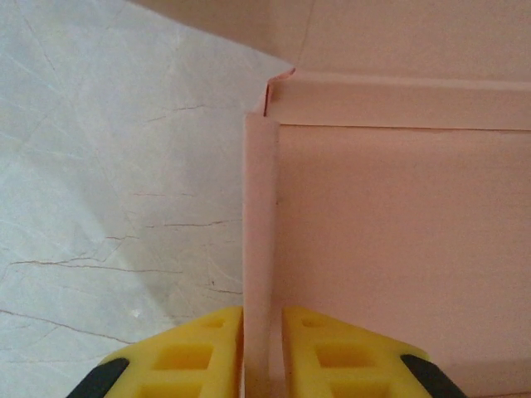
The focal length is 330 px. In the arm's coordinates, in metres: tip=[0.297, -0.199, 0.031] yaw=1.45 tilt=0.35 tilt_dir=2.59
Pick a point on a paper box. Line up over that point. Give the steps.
Paper box: at (387, 201)
Spot straight below the gripper: (263, 323)
Error right in the image ~ 0.041 m
Error up in the image ~ 0.033 m
Image right, in the arm's axes = (cos(yaw), sin(yaw)) = (cos(1.45), sin(1.45)) = (0.121, 0.993)
Image up, in the arm's axes = (-sin(yaw), cos(yaw)) = (-0.993, 0.121)
Move = error right * image right + error up * image up = 0.041 * (0.121, 0.993) + 0.033 * (-0.993, 0.121) = (-0.028, 0.045) m
New position = tip + move = (0.297, -0.199) + (-0.028, 0.045) = (0.269, -0.154) m
Length of the move = sqrt((-0.028)**2 + 0.045**2) = 0.053 m
Lined up before the move (within 0.02 m)? 0.053 >= 0.02, so no
